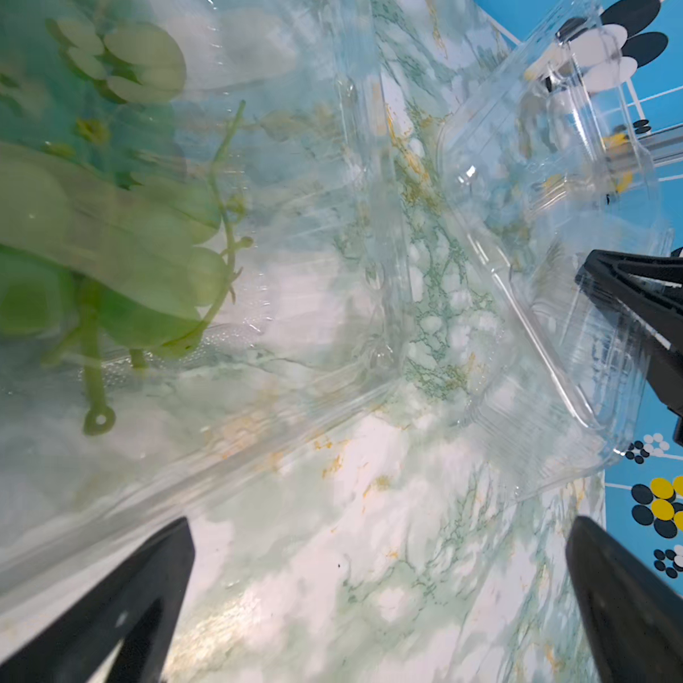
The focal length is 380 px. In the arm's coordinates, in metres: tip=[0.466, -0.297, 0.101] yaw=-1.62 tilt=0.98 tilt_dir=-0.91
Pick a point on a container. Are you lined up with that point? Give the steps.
Container: at (534, 195)
Where the gripper would land, going straight down: (215, 475)
Gap right in the picture ≈ 0.328 m
Gap up in the picture ≈ 0.203 m
Picture right, in the arm's axes = (cos(yaw), sin(yaw)) = (cos(-1.62), sin(-1.62)) = (-0.049, -0.999)
Picture up, in the arm's axes = (-sin(yaw), cos(yaw)) = (0.999, -0.049)
Move = gap right × picture right + gap up × picture up = 0.328 × (-0.049, -0.999) + 0.203 × (0.999, -0.049) = (0.187, -0.338) m
Goal = tip + move = (0.466, -0.297) + (0.187, -0.338) = (0.653, -0.635) m
Distance to move = √(0.187² + (-0.338)²) = 0.386 m
Lined up (within 0.02 m)? 0.386 ≥ 0.02, so no
